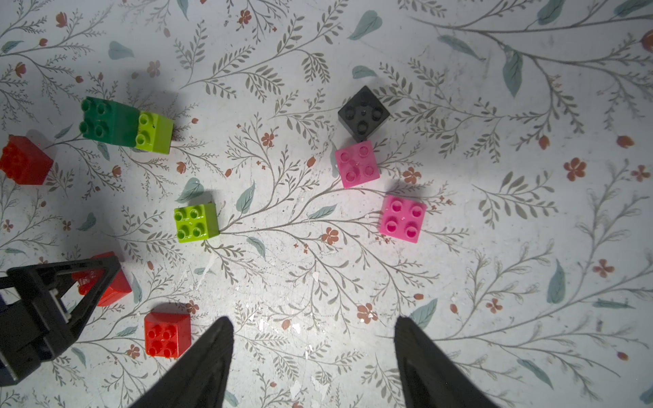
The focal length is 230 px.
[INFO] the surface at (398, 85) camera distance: 0.206 metres
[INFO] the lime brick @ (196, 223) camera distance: 0.217 metres
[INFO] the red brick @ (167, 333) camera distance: 0.222 metres
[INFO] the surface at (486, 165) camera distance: 0.197 metres
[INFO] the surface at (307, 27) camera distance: 0.216 metres
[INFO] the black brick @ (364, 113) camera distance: 0.191 metres
